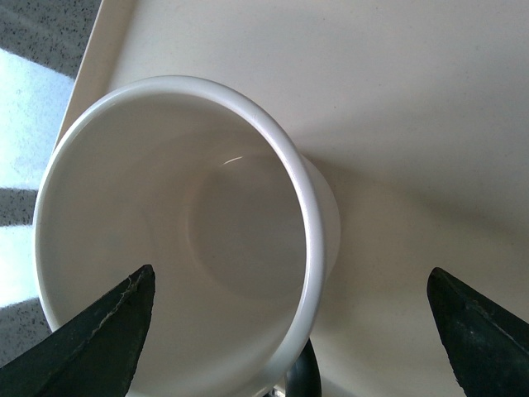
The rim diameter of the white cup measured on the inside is 0.09 m.
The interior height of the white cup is 0.09 m.
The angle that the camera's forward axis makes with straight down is 19°.
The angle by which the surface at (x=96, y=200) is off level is 85°.
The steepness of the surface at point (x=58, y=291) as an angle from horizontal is 64°.
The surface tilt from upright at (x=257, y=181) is 88°.
